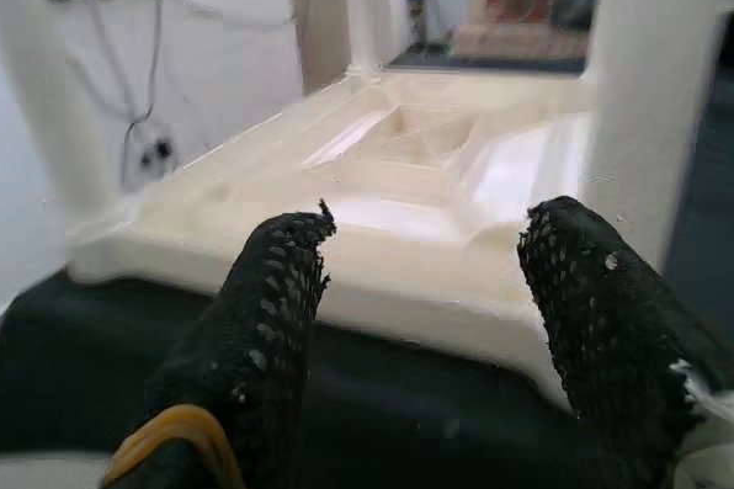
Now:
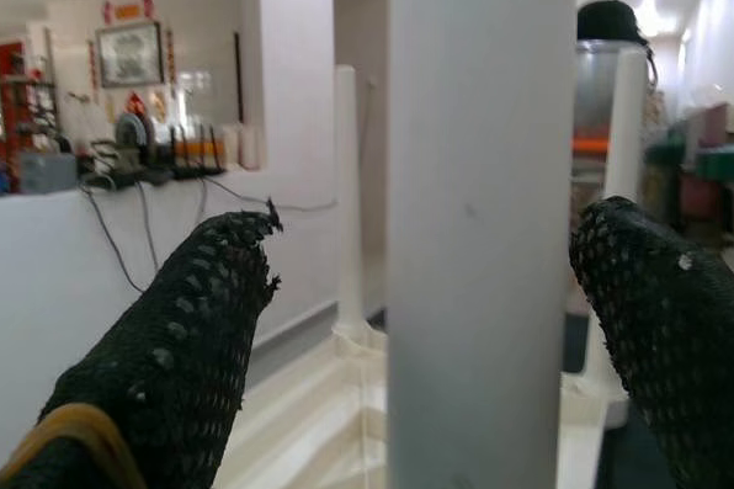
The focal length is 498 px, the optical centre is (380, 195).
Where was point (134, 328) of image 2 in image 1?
on the gripper
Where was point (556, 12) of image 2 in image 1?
out of view
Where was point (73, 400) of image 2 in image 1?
on the gripper
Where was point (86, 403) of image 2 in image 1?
on the gripper
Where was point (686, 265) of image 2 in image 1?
on the gripper
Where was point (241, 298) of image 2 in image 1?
on the gripper
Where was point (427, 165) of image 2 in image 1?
out of view
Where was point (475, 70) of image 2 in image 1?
out of view
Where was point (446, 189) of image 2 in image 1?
out of view
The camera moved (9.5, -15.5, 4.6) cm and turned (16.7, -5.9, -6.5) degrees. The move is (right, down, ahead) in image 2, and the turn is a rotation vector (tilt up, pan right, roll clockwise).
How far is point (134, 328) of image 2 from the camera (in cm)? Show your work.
In image 1: it moves with the camera, so can't triangulate
Depth ~ 6.5 cm
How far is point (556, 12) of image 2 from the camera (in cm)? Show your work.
In image 1: out of view, so can't triangulate
Depth ~ 8.4 cm
